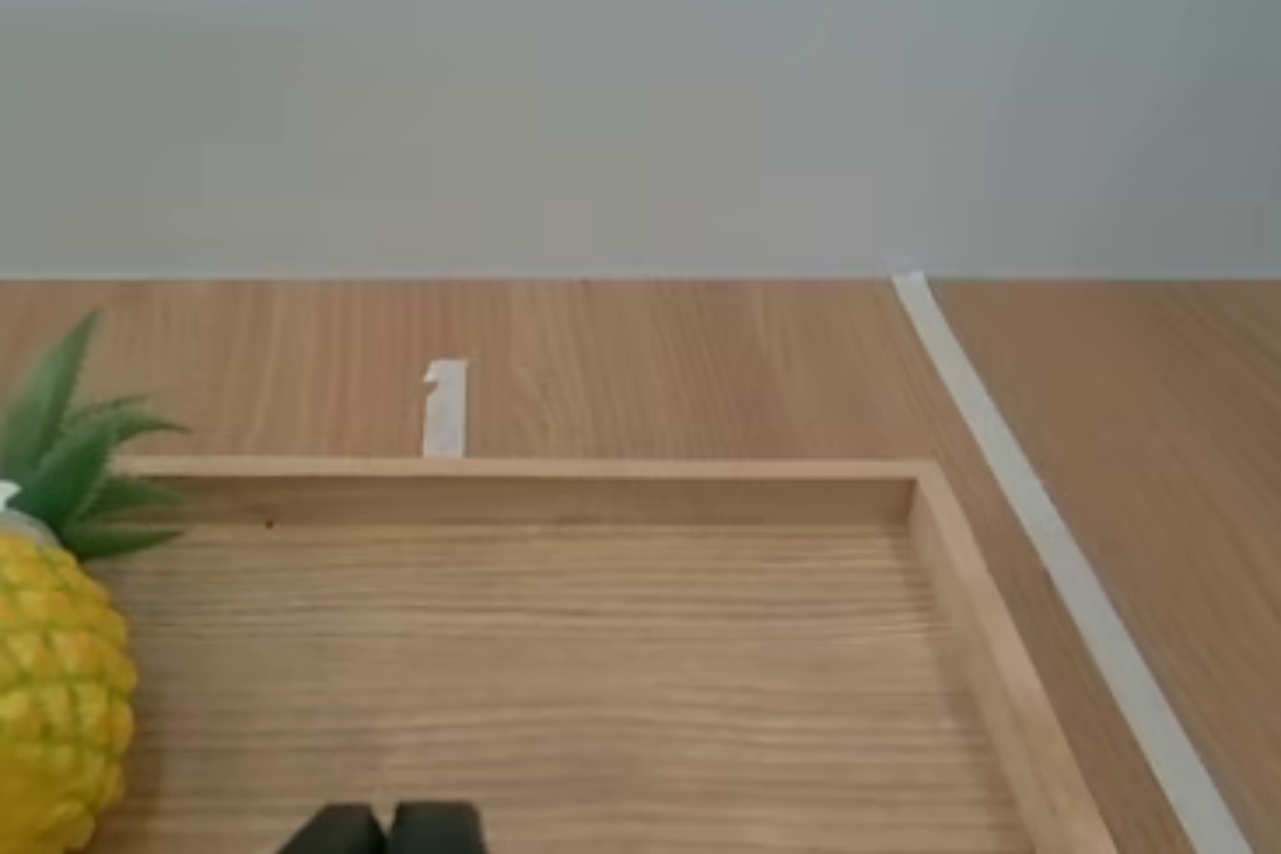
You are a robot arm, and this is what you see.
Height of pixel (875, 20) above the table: 0.091 meters
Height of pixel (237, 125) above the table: 0.056 meters
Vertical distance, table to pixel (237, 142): 0.050 meters
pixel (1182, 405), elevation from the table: 0.000 meters
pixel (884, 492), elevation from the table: 0.020 meters
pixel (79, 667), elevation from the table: 0.053 meters
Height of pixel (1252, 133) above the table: 0.055 meters
